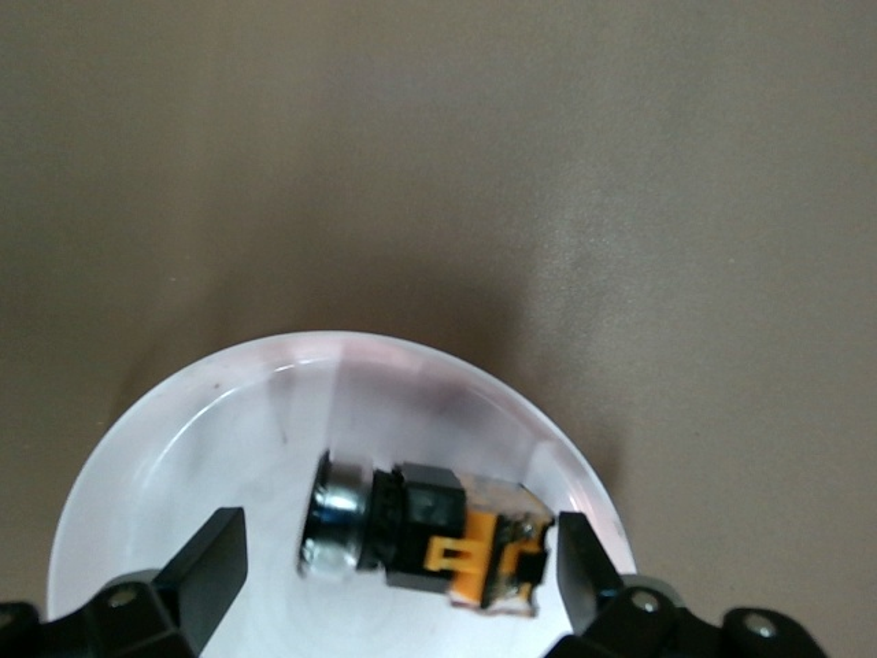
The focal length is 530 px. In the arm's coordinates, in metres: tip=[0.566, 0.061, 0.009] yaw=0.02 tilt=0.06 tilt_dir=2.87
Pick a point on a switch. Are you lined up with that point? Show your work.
Switch: at (432, 536)
Spot straight below the gripper: (407, 524)
Error right in the image ≈ 0.009 m
Error up in the image ≈ 0.007 m (measured in the arm's xy plane; from this camera angle, the point appears below the landing spot)
Image right, in the arm's axes = (cos(yaw), sin(yaw)) = (cos(0.02), sin(0.02)) = (1.000, 0.020)
Image up, in the arm's axes = (-sin(yaw), cos(yaw)) = (-0.020, 1.000)
Move = error right × image right + error up × image up = 0.009 × (1.000, 0.020) + 0.007 × (-0.020, 1.000) = (0.009, 0.007) m
Goal = tip + move = (0.566, 0.061) + (0.009, 0.007) = (0.575, 0.068) m
Length of the move = √(0.009² + 0.007²) = 0.011 m
Lined up (within 0.02 m)? 0.011 < 0.02, so yes
